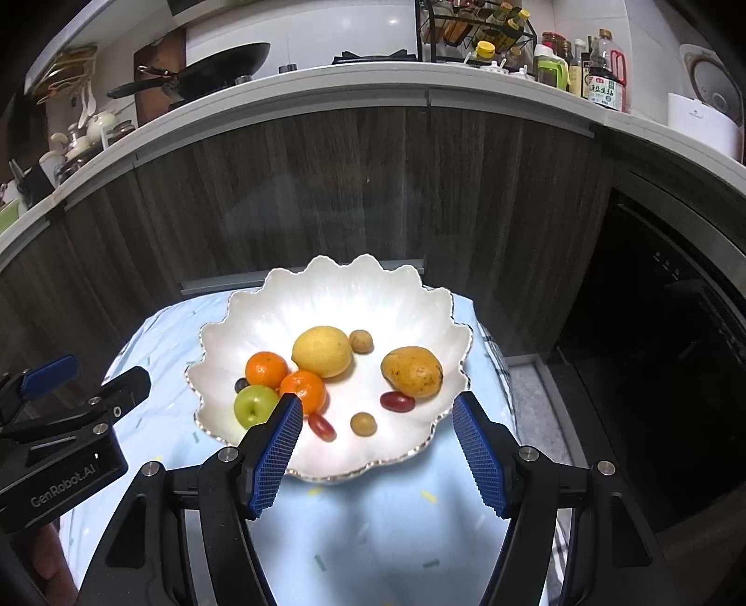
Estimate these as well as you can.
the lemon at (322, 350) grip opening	5.9 centimetres
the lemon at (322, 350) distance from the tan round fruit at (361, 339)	6.1 centimetres
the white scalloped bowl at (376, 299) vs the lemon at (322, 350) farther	the white scalloped bowl
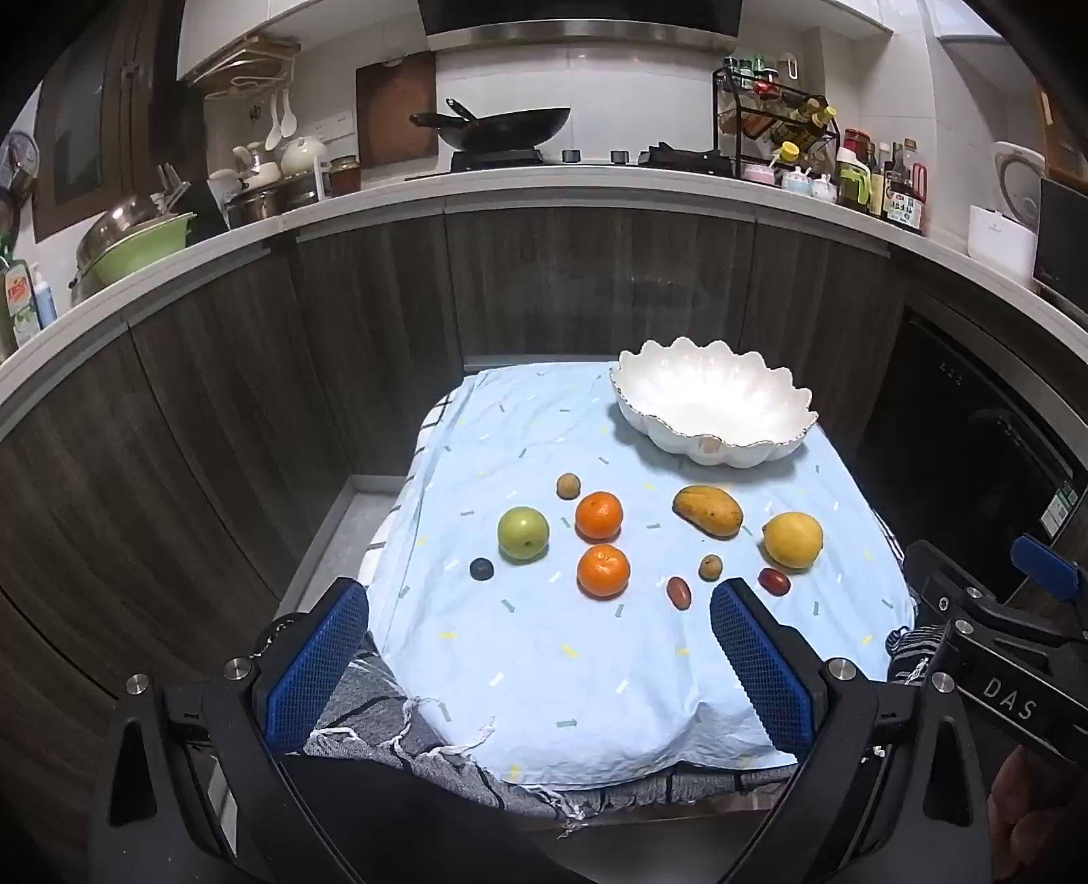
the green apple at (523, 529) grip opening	4.6 centimetres
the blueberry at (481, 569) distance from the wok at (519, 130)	91.6 centimetres
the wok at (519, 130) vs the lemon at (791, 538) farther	the wok
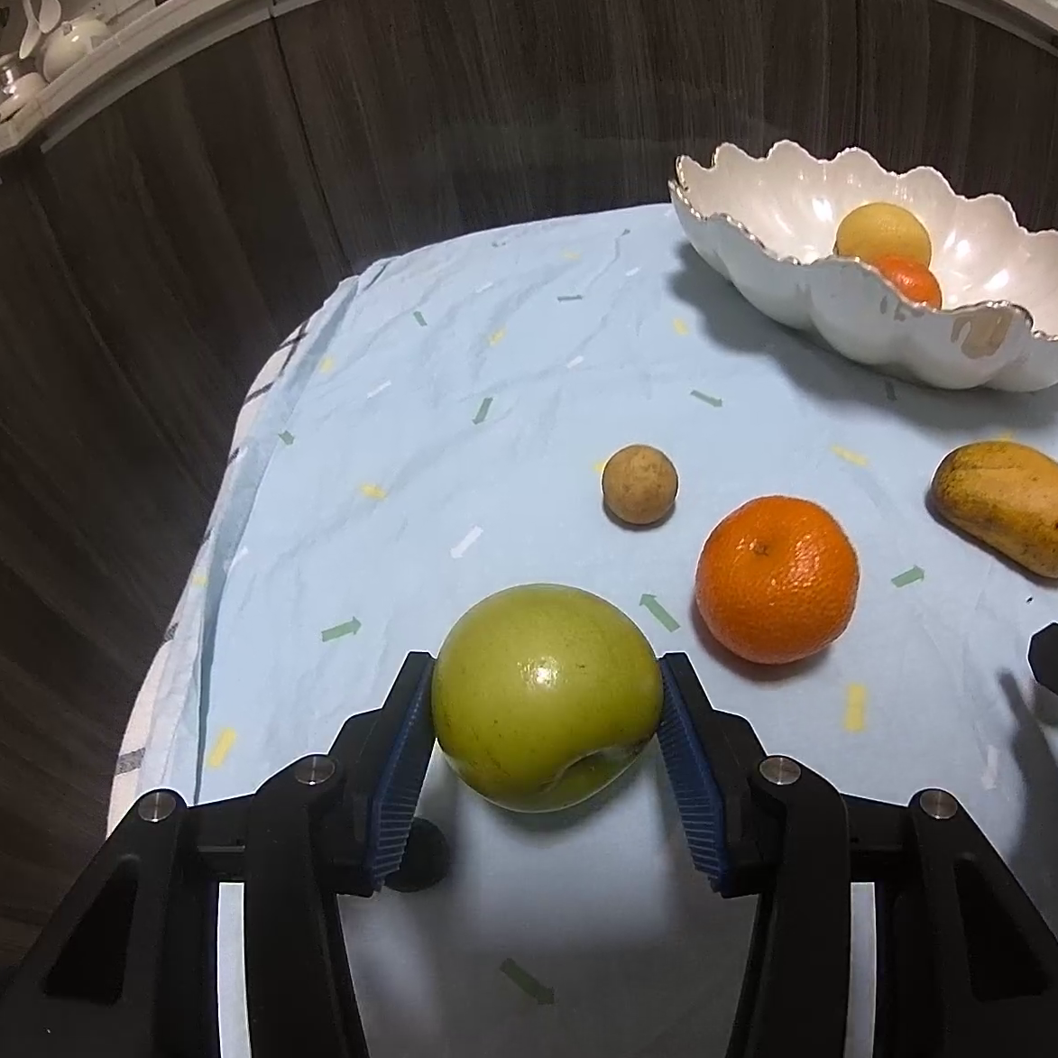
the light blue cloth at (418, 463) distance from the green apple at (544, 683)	14.9 centimetres
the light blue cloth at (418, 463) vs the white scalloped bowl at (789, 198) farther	the white scalloped bowl
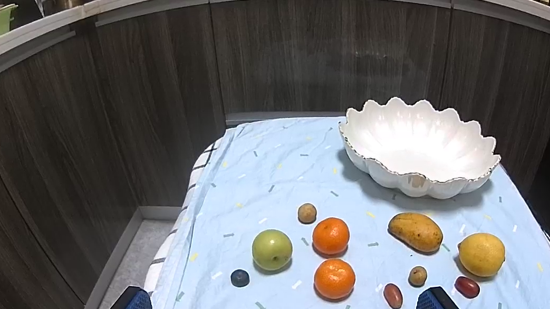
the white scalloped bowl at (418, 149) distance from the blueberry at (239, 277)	42.5 centimetres
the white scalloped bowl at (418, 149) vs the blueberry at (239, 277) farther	the white scalloped bowl
